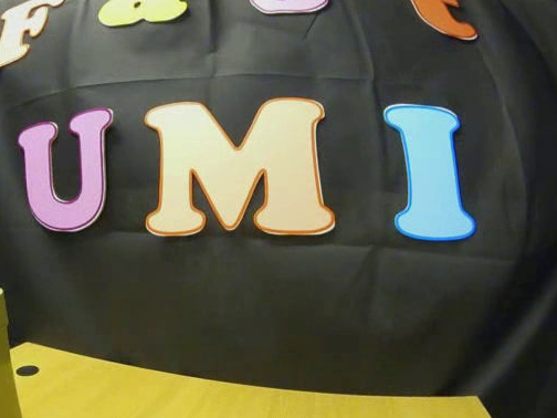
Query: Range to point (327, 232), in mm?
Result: 630 millimeters
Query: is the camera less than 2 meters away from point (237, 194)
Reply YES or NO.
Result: YES
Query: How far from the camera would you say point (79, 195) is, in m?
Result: 0.655 meters
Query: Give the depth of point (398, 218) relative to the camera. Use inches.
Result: 24.4 inches
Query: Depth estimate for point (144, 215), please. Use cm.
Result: 65.3 centimeters
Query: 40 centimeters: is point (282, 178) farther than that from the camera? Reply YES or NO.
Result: YES
